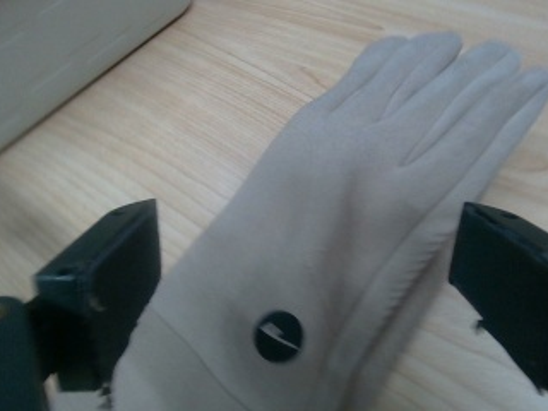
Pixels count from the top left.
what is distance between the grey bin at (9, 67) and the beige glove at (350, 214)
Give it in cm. 19.4 centimeters.
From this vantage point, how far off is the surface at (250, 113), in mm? 212 millimeters.
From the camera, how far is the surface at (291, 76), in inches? 8.9 inches.
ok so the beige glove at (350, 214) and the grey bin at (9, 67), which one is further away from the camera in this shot The grey bin.
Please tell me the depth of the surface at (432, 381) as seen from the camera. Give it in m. 0.132 meters.
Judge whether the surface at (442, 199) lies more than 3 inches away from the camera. Yep.
